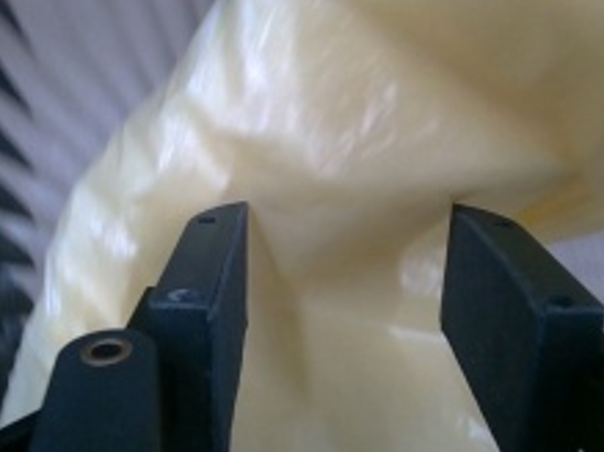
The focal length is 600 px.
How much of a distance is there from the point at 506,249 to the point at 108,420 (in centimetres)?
6.0

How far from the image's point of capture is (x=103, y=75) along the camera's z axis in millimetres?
330

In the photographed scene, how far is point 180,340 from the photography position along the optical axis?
0.07 m

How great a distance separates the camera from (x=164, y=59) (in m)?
0.33

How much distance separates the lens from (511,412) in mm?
80

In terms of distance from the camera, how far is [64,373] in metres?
0.07

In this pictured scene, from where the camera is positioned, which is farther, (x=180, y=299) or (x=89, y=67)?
(x=89, y=67)

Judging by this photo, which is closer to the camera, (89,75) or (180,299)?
(180,299)

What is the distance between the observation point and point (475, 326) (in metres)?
0.09

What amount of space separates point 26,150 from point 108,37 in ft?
0.26

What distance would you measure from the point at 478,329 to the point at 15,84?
31.2 centimetres

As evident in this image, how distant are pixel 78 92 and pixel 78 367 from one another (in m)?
0.29

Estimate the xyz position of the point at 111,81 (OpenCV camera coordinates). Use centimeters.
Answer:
(-10.6, -8.1, 33.0)

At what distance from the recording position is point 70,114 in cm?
32.6

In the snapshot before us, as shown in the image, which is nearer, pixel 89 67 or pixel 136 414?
pixel 136 414

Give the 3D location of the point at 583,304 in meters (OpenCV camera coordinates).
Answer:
(0.032, 0.009, 0.070)

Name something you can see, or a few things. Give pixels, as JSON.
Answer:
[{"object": "bag", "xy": [393, 111]}]

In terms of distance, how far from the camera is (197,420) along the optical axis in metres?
0.08
